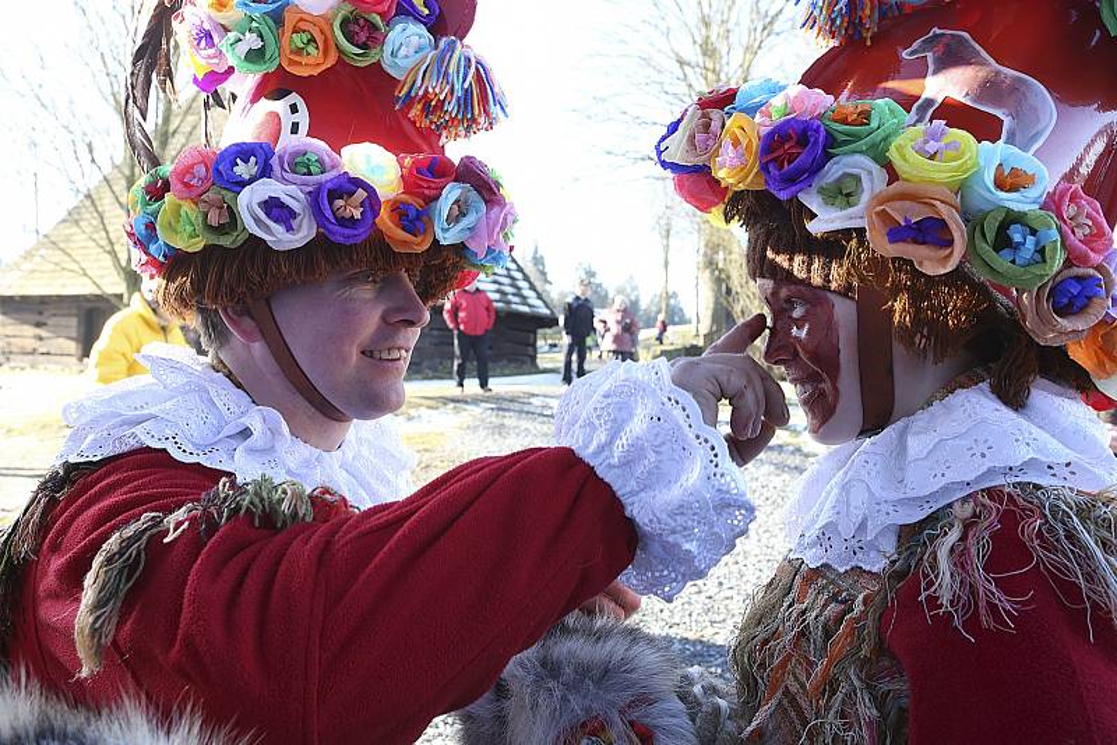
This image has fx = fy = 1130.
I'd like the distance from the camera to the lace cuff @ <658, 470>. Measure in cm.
Maybe 73.0 cm.
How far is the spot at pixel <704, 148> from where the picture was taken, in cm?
Somewhere near 92.9 cm.
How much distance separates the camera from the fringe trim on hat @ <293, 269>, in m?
I'd say 0.989 m.
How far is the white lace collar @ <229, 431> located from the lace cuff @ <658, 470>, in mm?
roughly 395 mm
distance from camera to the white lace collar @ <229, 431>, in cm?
Close to 93.7 cm.
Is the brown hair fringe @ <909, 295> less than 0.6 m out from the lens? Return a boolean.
False
